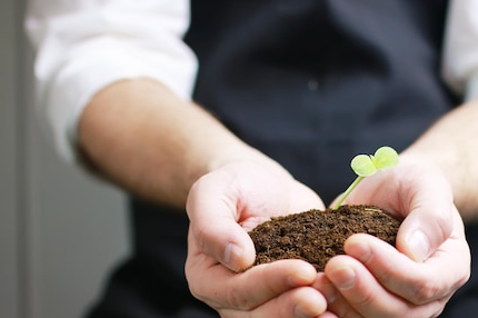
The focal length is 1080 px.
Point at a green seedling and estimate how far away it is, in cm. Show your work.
Pixel: (369, 167)
Endpoints: (331, 208), (392, 148)
Size in pixels = √((392 − 331)² + (208 − 148)²) = 86 px
Actual size ≈ 5.4 cm
Distance from the camera = focal length × actual size / size in pixels = 1080 × 5.4 / 86 = 67.8 cm
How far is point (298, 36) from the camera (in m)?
0.87
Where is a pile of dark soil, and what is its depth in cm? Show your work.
Pixel: (319, 232)
Endpoints: (255, 245), (398, 220)
Size in pixels = √((398 − 255)² + (245 − 220)²) = 145 px
Actual size ≈ 8.9 cm
Distance from the camera = focal length × actual size / size in pixels = 1080 × 8.9 / 145 = 66.3 cm
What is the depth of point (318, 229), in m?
0.66
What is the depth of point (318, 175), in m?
0.83
